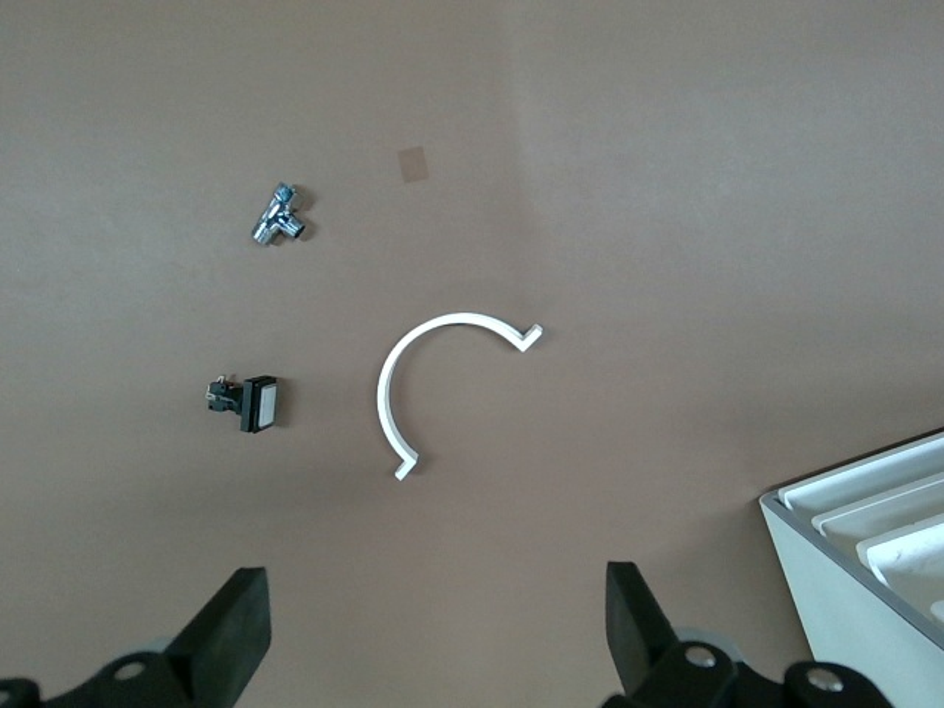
Determine the axial distance between the fingertips and the curved strip seen at [519, 339].
[A] 37.4 centimetres
[B] 22.8 centimetres
A

To center the gripper on the curved strip seen at [519, 339], go left or right?
[A] left
[B] right
B

In the camera's picture, would you move the gripper up or down to point at the curved strip seen at [519, 339]?
[A] down
[B] up
B

